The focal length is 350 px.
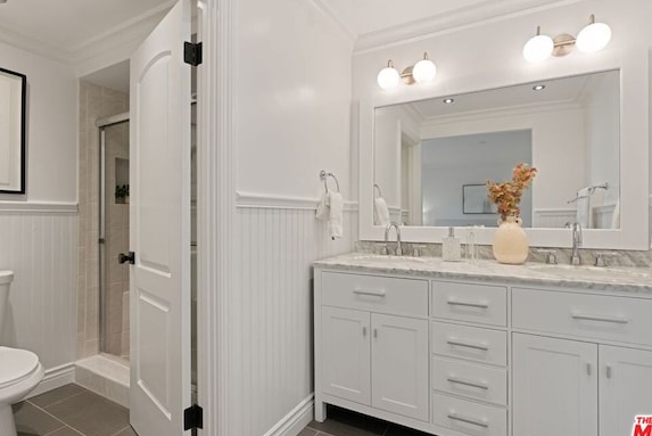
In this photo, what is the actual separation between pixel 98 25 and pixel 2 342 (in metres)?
2.05

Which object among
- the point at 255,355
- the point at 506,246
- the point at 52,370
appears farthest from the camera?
the point at 52,370

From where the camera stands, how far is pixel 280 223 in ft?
5.80

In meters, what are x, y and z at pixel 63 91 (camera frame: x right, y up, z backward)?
(-1.87, 0.90, -2.42)

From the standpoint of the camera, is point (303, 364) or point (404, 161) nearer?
point (303, 364)

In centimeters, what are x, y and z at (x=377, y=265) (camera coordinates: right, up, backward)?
(27, -25, -185)

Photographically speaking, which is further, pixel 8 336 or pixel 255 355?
pixel 8 336

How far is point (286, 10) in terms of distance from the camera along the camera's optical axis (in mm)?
1787

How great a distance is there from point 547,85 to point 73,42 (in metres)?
3.04

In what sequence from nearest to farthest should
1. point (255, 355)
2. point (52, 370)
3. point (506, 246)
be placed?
point (255, 355), point (506, 246), point (52, 370)

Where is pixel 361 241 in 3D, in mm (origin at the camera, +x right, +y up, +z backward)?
(254, -171, -2513)

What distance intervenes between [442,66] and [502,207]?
0.99 metres

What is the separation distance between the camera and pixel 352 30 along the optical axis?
2338 mm

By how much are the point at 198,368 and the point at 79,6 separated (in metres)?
2.08

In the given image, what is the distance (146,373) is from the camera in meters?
1.73

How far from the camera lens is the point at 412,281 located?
173cm

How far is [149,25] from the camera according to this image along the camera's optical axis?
2071 mm

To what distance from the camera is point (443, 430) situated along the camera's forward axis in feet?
5.46

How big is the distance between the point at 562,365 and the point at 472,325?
359mm

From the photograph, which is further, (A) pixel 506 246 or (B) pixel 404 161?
(B) pixel 404 161

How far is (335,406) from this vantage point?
2109 millimetres

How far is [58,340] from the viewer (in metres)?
2.38

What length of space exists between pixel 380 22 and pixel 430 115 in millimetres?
691
